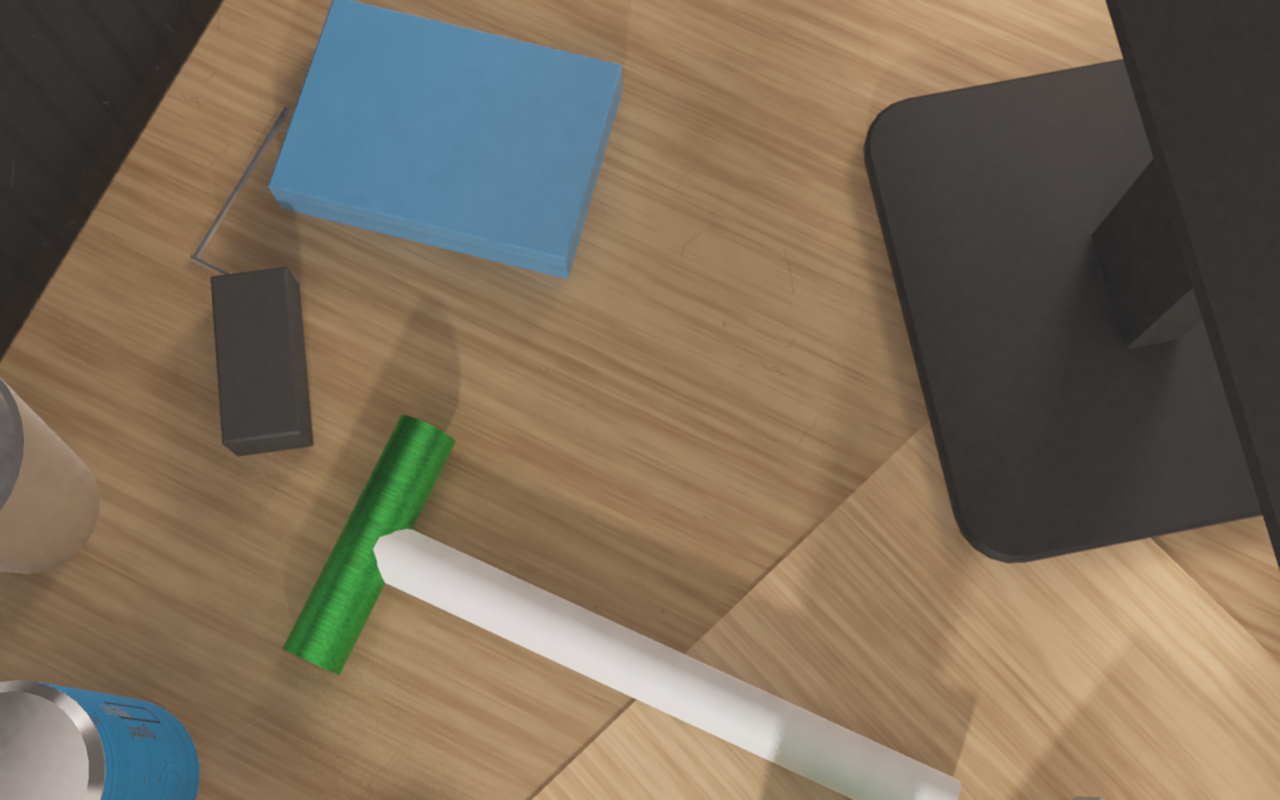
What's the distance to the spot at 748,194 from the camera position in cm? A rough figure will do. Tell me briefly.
The spot at 748,194 sits about 69 cm away.
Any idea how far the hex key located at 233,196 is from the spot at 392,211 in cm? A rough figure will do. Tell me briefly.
I get 8 cm.
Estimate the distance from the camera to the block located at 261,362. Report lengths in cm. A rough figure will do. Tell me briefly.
It's 65 cm away.
